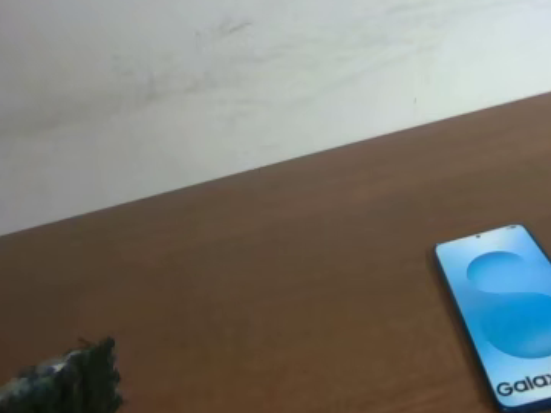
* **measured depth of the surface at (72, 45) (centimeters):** 58
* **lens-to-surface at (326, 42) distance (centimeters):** 57
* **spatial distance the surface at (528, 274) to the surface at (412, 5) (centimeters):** 35
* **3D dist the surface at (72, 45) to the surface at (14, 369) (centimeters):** 34
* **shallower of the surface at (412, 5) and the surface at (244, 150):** surface at (412, 5)
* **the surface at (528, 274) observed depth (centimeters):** 32
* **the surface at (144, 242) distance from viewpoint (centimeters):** 56
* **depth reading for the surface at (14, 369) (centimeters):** 44
